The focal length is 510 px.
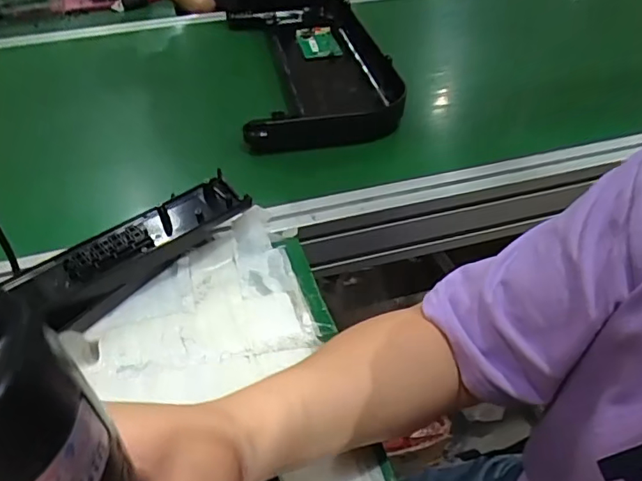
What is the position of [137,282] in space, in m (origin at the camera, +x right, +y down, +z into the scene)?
(-0.152, 0.034, 0.413)

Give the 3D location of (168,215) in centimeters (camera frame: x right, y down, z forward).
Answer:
(-14.1, -2.3, 46.5)

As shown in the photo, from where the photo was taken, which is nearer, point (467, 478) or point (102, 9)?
point (467, 478)

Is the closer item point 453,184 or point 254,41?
point 453,184

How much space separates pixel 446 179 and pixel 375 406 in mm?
342

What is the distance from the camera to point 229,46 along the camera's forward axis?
2.814 feet

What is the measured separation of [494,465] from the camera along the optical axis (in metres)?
0.522

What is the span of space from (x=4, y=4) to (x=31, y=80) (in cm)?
13.9

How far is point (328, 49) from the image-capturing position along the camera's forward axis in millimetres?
824

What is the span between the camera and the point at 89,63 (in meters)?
0.918

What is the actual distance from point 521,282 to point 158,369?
25.9cm

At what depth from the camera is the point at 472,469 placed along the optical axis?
20.44 inches

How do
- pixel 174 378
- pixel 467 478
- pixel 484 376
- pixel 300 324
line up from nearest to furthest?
pixel 484 376
pixel 174 378
pixel 300 324
pixel 467 478

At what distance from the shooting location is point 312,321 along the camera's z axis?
0.415 meters

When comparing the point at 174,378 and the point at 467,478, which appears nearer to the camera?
the point at 174,378

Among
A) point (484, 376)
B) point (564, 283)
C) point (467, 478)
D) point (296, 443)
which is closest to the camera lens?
point (296, 443)

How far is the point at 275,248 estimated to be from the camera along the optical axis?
0.475m

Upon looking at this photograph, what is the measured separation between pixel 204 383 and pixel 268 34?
2.463 ft

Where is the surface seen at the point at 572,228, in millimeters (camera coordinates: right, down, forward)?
(134, -6, 280)

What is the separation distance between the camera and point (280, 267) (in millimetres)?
459

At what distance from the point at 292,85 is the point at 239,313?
0.462 meters

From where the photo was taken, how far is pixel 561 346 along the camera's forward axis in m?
0.278

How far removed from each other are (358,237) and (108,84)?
0.674 meters
